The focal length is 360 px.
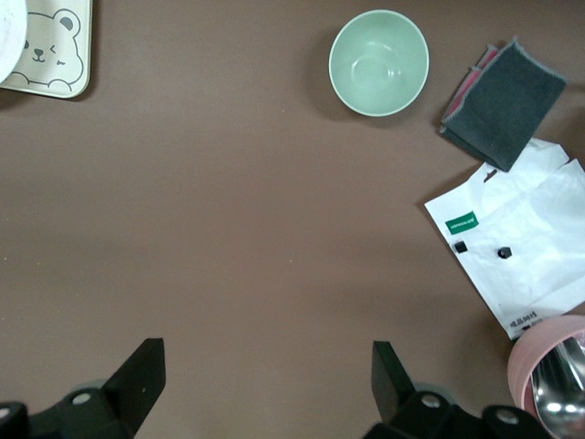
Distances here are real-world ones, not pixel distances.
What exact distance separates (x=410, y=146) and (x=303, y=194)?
0.163m

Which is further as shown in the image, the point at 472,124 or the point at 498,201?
the point at 498,201

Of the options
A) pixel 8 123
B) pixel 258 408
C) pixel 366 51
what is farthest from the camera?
pixel 258 408

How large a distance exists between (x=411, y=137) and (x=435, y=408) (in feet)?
1.441

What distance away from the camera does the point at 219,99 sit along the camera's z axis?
47.7 centimetres

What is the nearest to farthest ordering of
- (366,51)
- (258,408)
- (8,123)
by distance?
(366,51) → (8,123) → (258,408)

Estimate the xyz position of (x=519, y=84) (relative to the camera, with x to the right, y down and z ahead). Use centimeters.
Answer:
(29.6, -17.9, 46.1)

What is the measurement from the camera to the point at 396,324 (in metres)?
0.542

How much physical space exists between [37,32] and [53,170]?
178mm

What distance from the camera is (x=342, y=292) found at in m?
0.532

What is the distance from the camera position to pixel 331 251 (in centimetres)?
51.9

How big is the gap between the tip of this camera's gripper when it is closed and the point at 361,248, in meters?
0.371

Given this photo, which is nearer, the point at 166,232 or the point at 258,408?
the point at 166,232

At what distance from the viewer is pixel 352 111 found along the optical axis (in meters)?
0.480

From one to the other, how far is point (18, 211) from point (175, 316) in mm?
271

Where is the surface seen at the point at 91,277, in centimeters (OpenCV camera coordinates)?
(-30.4, 8.5, 52.7)

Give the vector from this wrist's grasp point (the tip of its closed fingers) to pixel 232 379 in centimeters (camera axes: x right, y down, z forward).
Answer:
(-8.8, 19.2, 39.7)

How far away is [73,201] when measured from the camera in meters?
0.505

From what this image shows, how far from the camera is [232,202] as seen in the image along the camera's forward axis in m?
0.505

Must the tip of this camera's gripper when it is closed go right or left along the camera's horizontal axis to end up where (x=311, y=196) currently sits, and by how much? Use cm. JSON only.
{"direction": "right", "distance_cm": 3.4}

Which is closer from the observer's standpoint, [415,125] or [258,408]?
[415,125]

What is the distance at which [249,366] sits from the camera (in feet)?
1.825

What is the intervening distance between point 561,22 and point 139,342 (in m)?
0.746

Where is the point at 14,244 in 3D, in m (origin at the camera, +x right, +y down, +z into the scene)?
(-0.414, 0.035, 0.516)

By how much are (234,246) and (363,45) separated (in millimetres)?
322

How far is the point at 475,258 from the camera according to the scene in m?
0.516

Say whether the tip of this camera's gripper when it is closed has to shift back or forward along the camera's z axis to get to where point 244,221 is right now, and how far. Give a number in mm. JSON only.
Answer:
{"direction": "forward", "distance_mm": 346}
